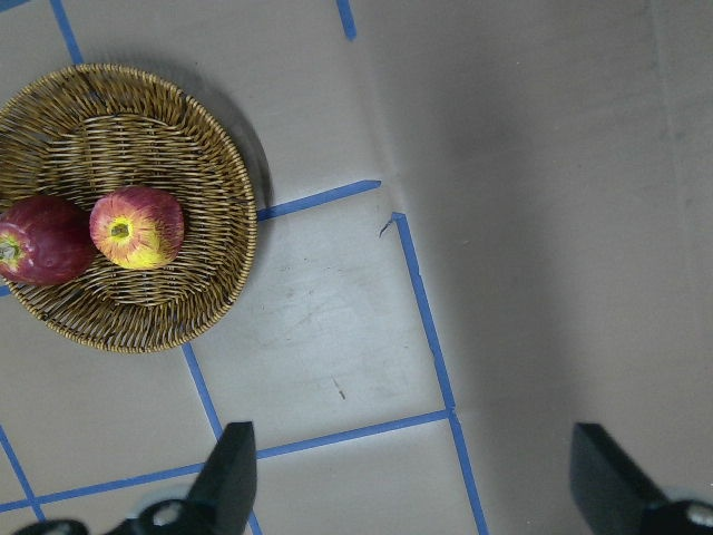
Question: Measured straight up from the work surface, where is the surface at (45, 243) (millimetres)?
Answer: ~59 mm

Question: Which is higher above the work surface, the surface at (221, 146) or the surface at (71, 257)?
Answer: the surface at (71, 257)

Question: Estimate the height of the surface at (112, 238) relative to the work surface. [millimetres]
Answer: ~64 mm

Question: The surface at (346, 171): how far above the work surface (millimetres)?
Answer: ~0 mm

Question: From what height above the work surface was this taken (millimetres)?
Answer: ~464 mm

